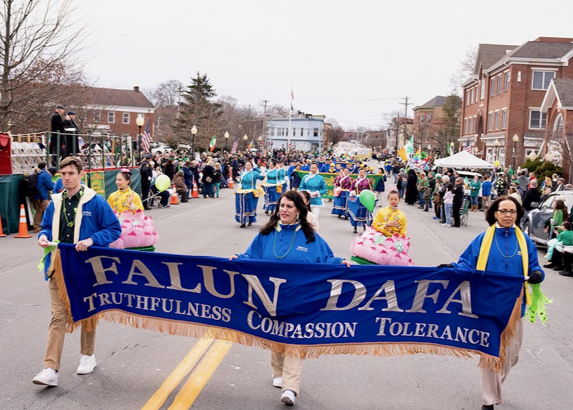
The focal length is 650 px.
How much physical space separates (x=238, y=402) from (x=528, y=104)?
51029 millimetres

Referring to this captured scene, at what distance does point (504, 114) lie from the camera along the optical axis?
53.7m

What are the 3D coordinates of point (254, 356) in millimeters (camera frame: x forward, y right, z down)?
(6918, -339, 1616)

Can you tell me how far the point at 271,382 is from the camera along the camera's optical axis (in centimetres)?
605

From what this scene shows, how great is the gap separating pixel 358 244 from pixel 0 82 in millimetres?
18068

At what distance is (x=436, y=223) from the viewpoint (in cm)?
2402

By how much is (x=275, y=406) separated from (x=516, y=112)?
166 ft

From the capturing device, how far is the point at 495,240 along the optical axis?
19.1 ft

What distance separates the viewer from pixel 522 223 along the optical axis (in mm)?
20031

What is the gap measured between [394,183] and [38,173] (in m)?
37.4

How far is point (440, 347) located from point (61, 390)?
3.34 metres

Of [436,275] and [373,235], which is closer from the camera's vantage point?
[436,275]

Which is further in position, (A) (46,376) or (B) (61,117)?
(B) (61,117)

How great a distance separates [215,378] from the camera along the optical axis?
6078 millimetres

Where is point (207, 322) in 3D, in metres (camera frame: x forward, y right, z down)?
(5.88, -0.72, 1.06)

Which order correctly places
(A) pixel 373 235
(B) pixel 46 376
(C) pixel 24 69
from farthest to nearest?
(C) pixel 24 69, (A) pixel 373 235, (B) pixel 46 376

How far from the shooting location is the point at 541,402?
5.84 meters

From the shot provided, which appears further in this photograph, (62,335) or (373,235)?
(373,235)

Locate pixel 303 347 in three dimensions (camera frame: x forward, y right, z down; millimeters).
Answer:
(5613, 151, 1234)

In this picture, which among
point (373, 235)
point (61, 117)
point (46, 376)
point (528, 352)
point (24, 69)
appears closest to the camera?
point (46, 376)

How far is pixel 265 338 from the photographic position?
5703 mm

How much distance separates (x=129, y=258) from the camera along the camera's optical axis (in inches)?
239

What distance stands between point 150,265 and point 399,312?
2330mm
